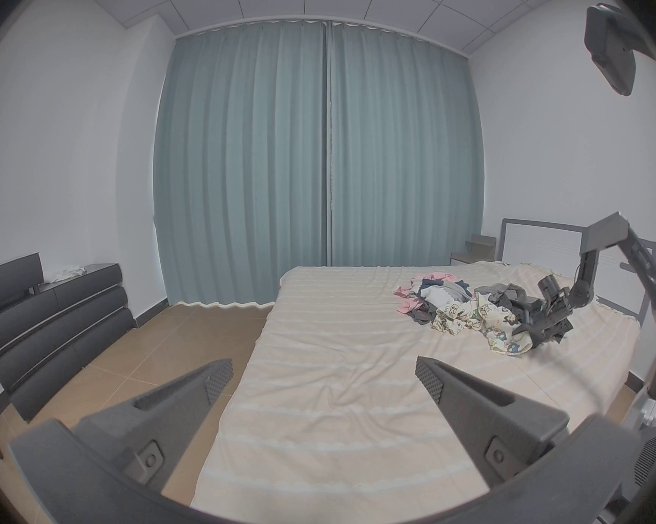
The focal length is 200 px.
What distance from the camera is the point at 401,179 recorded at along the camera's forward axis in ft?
5.390

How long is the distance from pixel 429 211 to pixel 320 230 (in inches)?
41.92

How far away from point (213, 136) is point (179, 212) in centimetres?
74.8

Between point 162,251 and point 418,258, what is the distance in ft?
8.173

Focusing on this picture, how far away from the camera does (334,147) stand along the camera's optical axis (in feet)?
4.959

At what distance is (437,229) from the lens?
1.793 m

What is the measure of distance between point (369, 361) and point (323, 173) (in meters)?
1.489

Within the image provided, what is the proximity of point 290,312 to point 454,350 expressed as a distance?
605 millimetres

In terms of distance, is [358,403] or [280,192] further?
[280,192]

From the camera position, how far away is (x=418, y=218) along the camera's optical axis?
1742 millimetres

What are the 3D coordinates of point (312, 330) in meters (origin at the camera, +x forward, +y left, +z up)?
(0.643, 0.051, -0.235)

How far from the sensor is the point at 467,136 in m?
1.602

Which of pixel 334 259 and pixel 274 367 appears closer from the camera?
pixel 274 367

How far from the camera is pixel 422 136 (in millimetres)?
1564

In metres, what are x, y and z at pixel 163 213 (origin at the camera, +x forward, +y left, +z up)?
(1.454, 1.526, 0.454)

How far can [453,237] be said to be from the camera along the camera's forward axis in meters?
1.847

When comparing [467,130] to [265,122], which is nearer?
[265,122]

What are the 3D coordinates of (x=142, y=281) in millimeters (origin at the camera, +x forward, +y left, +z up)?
(1298, 1618, -166)

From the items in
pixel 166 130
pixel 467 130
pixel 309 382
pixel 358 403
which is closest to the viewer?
pixel 358 403

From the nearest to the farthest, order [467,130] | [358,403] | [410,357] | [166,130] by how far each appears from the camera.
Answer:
[358,403], [410,357], [166,130], [467,130]

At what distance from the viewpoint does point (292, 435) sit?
274 mm

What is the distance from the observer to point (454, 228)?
1.824m

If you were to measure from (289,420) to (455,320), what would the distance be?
2.053ft
